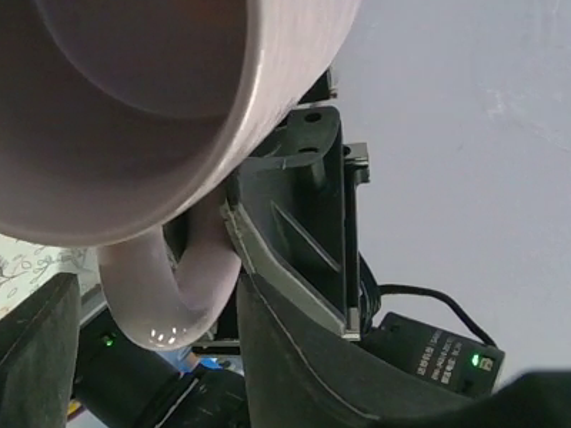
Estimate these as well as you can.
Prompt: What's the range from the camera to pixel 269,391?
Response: 9.7 cm.

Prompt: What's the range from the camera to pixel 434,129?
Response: 58.9 cm.

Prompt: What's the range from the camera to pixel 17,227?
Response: 10.7 cm.

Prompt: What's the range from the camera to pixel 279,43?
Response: 9.2 cm.

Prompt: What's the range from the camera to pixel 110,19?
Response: 14.6 cm.

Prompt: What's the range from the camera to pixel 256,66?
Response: 8.8 cm.

